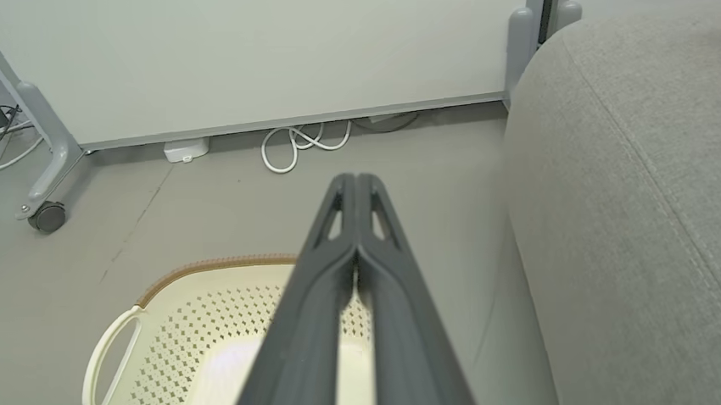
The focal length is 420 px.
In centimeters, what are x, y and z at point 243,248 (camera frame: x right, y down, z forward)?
(-19.9, 7.8, 71.4)

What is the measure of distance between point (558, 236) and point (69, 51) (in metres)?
0.860

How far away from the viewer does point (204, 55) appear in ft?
2.415

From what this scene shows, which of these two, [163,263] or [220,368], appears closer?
[220,368]

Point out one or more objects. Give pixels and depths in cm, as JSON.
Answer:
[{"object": "seat", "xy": [684, 218], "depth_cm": 23.2}, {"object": "basket", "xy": [159, 370], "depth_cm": 49.5}]

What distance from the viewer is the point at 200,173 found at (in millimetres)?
879

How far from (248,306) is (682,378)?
0.454 meters

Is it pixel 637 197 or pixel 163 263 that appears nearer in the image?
pixel 637 197

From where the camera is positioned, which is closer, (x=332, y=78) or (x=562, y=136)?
(x=562, y=136)

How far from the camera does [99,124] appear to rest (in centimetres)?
85.2

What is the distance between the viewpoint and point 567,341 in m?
0.333

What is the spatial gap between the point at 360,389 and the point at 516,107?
1.203ft

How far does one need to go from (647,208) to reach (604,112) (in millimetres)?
96

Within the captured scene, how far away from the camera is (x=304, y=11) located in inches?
26.59

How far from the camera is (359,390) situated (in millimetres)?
484

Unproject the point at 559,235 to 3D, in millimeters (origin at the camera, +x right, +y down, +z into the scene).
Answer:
(163, 27, 343)

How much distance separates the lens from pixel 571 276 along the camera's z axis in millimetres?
323

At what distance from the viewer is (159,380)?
19.45 inches
